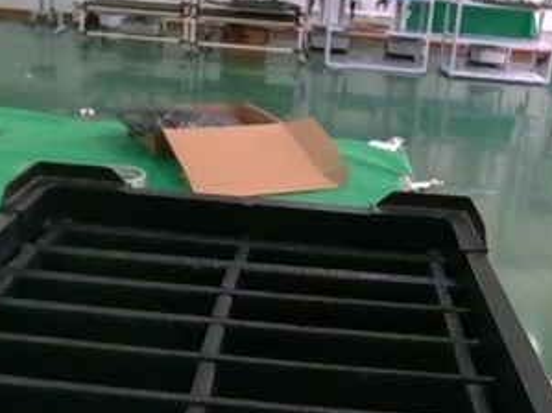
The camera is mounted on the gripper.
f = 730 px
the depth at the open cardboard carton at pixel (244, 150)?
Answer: Roughly 121.4 cm
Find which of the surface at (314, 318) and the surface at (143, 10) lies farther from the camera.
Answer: The surface at (143, 10)
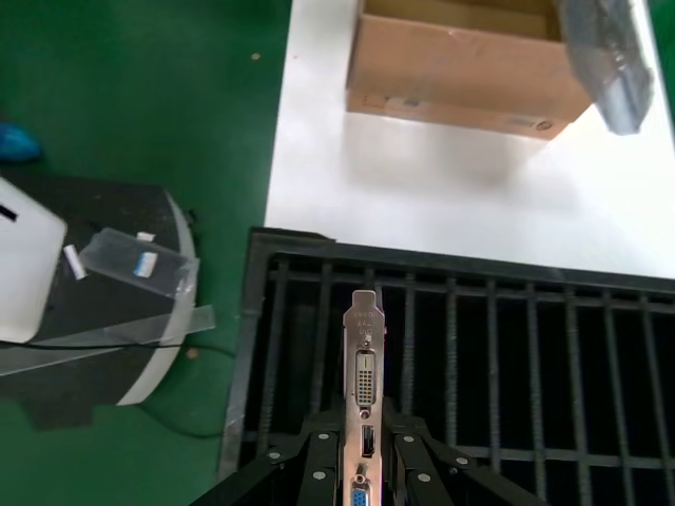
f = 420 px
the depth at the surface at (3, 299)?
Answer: Roughly 75.4 cm
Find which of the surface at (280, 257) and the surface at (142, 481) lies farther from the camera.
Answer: The surface at (142, 481)
